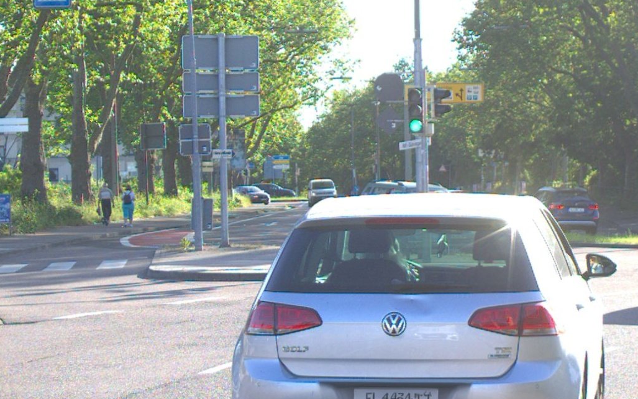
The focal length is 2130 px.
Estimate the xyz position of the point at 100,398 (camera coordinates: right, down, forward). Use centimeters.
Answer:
(-154, 139, 1496)

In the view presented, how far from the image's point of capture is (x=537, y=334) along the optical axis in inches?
387

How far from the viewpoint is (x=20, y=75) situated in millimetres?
70162

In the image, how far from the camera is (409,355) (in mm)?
9742

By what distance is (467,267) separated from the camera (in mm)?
10034

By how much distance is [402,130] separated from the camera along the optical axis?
4155 centimetres

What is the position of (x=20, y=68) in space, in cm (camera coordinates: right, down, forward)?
(-988, -429, 7015)

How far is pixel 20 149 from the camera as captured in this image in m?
70.8

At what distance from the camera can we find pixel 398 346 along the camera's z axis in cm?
975

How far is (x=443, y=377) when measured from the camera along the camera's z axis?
32.0 feet

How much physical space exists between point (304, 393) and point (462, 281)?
2.93 ft

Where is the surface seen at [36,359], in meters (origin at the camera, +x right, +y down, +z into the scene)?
(-2.55, 1.44, 19.18)

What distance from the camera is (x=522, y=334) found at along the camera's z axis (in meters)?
9.83
